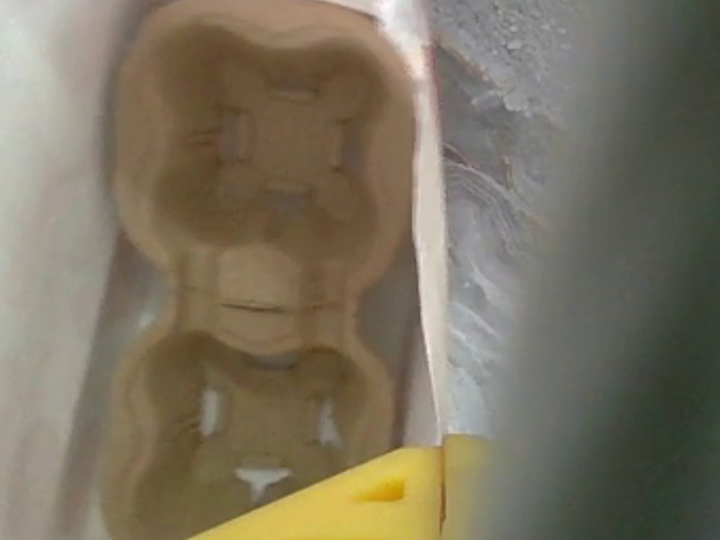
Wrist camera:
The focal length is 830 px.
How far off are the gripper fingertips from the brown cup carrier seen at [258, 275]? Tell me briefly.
Approximately 0.177 m.
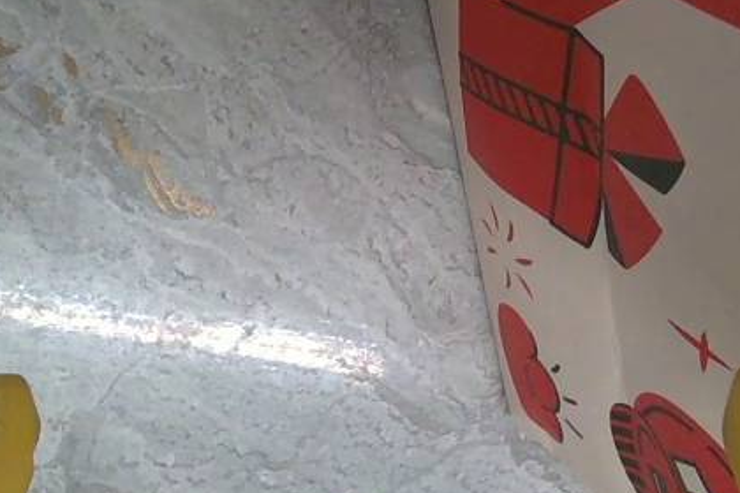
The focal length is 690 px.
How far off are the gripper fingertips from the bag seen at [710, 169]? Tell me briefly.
Approximately 0.059 m.
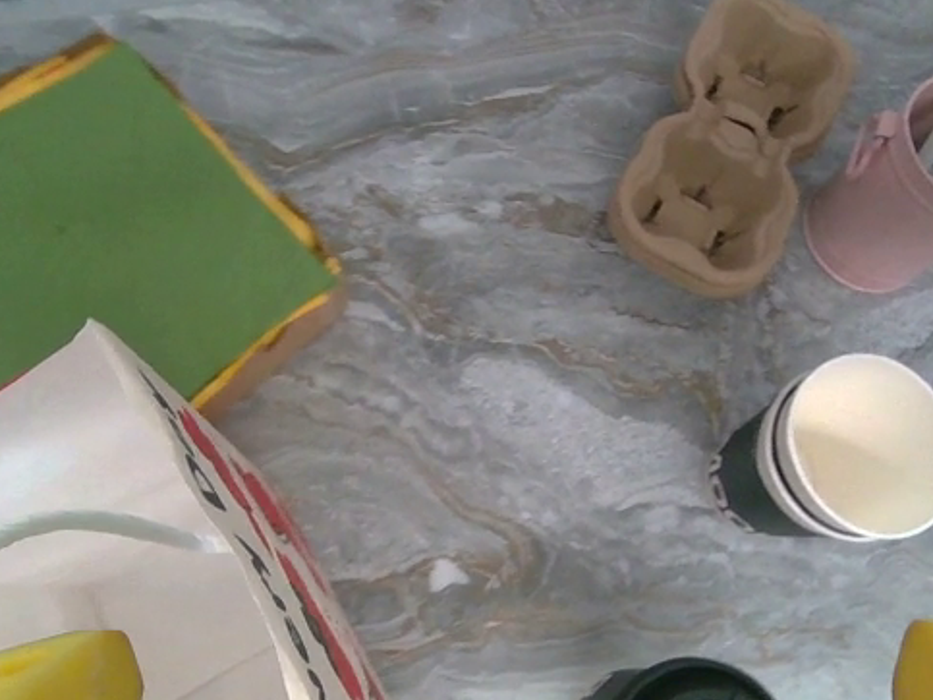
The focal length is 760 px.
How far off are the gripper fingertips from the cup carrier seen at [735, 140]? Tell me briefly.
Approximately 0.444 m.
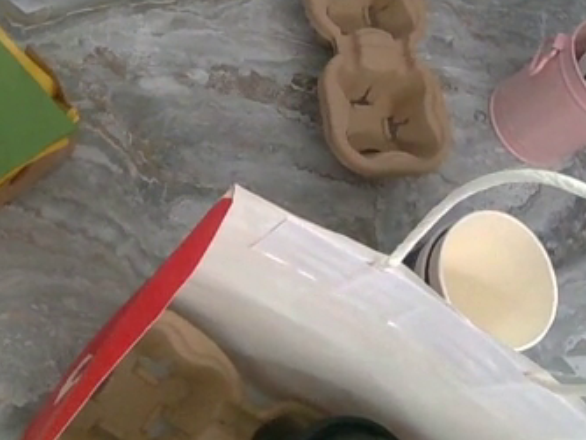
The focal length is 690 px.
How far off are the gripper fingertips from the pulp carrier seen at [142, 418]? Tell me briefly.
Approximately 0.369 m.
